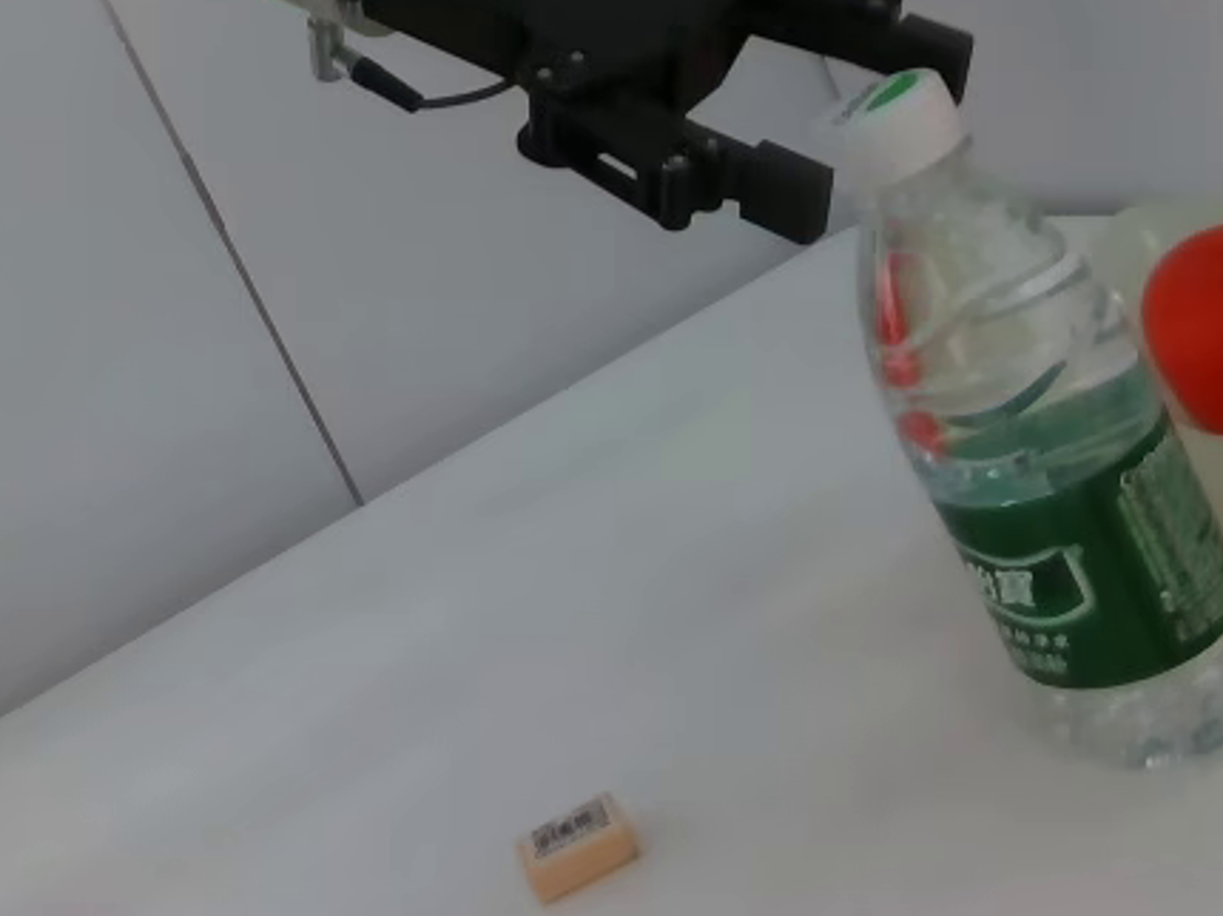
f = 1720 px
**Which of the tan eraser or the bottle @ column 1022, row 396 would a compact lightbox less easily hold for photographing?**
the bottle

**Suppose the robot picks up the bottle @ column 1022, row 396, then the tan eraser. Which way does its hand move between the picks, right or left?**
left

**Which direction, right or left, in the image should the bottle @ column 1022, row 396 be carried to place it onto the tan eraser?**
left

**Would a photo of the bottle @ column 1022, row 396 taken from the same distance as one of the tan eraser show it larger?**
yes

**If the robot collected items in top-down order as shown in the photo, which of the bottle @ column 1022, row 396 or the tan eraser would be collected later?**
the tan eraser

